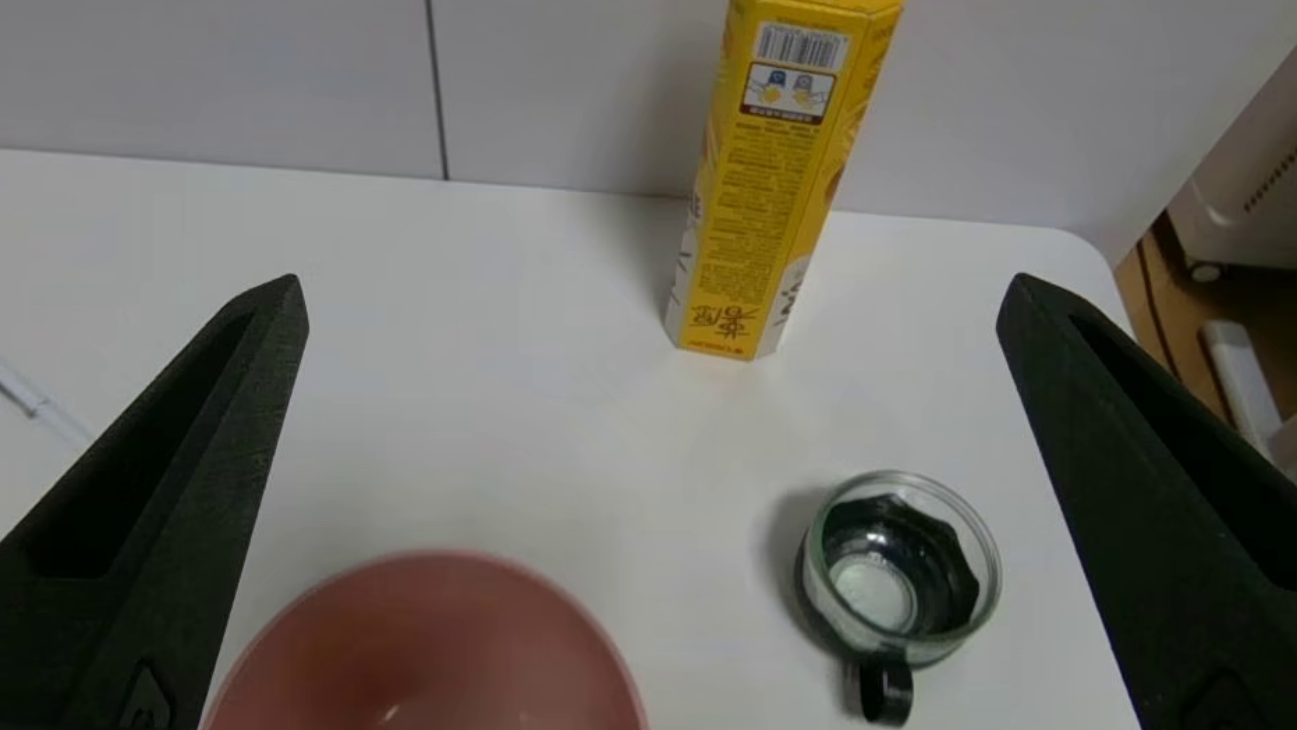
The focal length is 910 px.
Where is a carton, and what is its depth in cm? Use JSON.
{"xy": [787, 141], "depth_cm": 35.5}
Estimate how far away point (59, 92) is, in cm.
52.2
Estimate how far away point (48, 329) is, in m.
0.482
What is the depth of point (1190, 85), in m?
0.461
